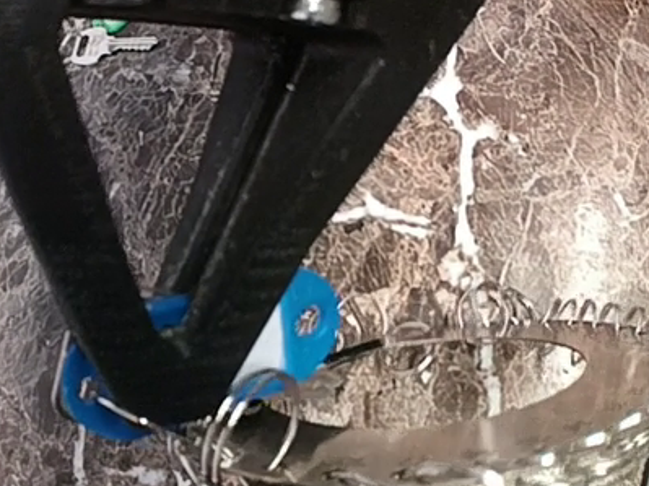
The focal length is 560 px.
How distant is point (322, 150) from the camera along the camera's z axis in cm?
6.8

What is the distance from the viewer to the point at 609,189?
8.84 inches

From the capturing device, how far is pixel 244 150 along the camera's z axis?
0.076 meters

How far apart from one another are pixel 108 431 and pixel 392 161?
186 mm

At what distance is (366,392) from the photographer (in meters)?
0.210

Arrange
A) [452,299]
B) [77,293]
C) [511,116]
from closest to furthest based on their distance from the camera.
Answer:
[77,293] < [452,299] < [511,116]

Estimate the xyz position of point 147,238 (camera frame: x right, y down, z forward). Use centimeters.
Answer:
(-7.9, -0.2, 24.1)

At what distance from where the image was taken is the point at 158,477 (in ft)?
0.675

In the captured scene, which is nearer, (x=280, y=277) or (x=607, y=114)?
(x=280, y=277)

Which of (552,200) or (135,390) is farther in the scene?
(552,200)

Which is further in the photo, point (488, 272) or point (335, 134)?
point (488, 272)

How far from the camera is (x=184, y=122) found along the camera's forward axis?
0.260 m

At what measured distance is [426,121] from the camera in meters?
0.245

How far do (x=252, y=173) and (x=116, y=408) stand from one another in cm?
4.1

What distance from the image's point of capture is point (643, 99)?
23.6cm

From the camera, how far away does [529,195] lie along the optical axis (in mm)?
228

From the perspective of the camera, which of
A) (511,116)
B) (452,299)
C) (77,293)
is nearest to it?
(77,293)

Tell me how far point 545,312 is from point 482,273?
3.1cm

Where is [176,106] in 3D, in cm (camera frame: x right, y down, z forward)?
(-7.3, -6.8, 26.4)

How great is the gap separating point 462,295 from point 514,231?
3.5 centimetres

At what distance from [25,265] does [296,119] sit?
226mm

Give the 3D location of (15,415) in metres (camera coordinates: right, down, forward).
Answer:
(-0.139, 0.081, 0.219)

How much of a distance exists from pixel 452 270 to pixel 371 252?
34 mm
